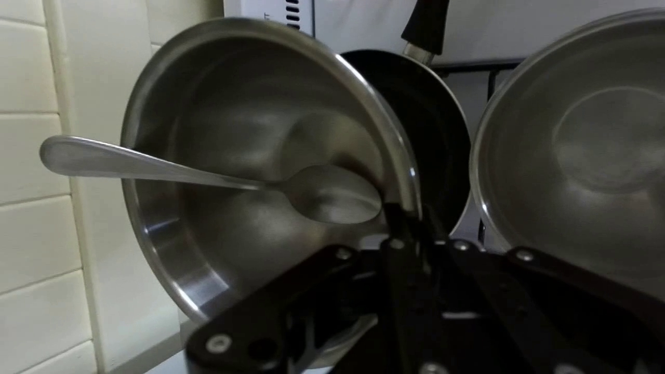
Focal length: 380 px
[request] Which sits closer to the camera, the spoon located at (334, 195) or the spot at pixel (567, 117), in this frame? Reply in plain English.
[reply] In the comparison between the spoon located at (334, 195) and the spot at pixel (567, 117), the closer to the camera is the spoon located at (334, 195).
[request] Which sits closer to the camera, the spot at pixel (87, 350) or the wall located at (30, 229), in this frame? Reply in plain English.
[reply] In the comparison between the spot at pixel (87, 350) and the wall located at (30, 229), the closer to the camera is the wall located at (30, 229).
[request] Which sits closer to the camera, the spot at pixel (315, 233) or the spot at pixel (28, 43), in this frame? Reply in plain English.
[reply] In the comparison between the spot at pixel (315, 233) and the spot at pixel (28, 43), the closer to the camera is the spot at pixel (315, 233).
